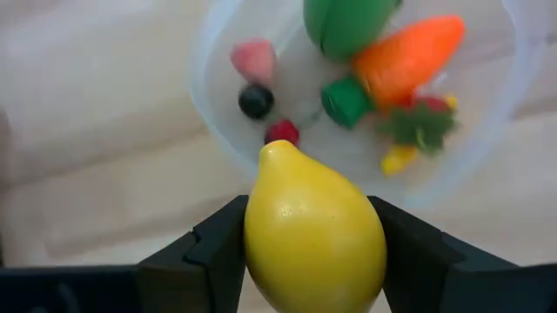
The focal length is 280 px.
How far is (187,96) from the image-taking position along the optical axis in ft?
0.79

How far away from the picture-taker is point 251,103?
202 mm

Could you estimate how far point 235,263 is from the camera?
0.08 metres

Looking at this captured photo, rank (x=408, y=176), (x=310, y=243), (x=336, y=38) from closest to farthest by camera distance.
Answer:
(x=310, y=243) < (x=336, y=38) < (x=408, y=176)

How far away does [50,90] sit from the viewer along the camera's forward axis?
0.25 meters

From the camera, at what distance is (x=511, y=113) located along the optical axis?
21.8 cm

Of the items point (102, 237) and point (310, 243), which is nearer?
point (310, 243)

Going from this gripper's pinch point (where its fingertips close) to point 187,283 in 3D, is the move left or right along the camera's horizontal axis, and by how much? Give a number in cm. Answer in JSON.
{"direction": "left", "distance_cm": 2.8}

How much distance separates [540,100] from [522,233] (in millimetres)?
104

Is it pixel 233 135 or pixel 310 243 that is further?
pixel 233 135

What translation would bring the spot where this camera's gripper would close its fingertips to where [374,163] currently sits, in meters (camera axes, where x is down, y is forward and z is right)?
(-0.015, 0.117, 0.065)

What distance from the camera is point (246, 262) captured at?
0.283 feet

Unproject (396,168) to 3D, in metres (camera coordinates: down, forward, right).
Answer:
(0.006, 0.187, 0.077)

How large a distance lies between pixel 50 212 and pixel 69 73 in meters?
0.13

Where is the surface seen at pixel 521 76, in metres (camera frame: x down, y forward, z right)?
(-0.064, 0.217, 0.187)

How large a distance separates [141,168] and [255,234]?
19.7 cm

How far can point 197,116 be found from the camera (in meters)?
0.24

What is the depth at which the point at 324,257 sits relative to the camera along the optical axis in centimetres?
7.5

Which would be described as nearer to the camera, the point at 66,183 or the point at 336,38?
the point at 336,38

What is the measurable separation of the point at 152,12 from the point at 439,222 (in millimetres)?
297

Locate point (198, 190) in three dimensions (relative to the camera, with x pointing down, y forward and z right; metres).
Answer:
(0.027, 0.239, -0.070)

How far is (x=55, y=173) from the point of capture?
0.25 m

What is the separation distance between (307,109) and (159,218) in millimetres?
157

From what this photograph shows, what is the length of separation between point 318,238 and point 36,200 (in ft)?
0.96

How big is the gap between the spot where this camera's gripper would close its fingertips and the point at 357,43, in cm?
10.8

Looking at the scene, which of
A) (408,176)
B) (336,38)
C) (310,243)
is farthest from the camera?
(408,176)

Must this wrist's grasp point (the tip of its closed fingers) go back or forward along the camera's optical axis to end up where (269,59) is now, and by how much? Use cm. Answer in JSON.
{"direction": "forward", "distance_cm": 7.6}
